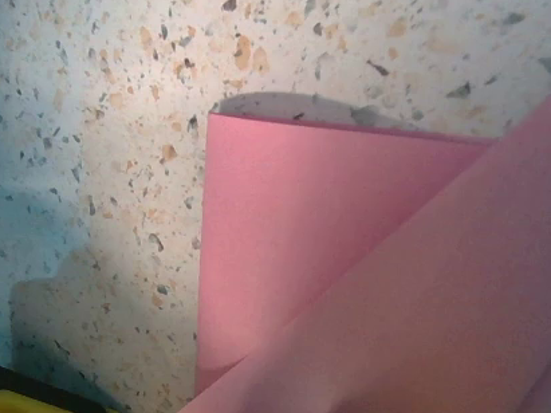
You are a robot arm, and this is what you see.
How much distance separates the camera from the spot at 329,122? 0.088 m
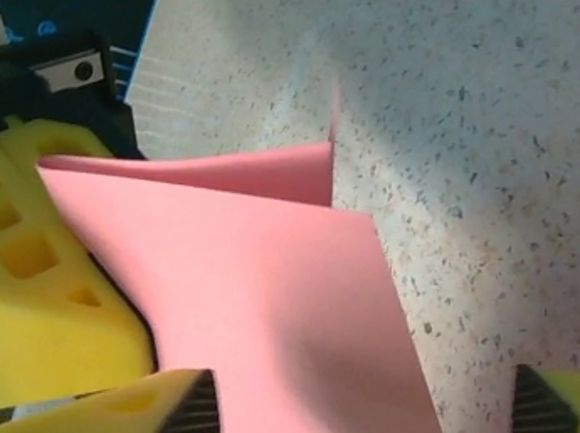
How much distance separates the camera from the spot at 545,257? 0.165 m
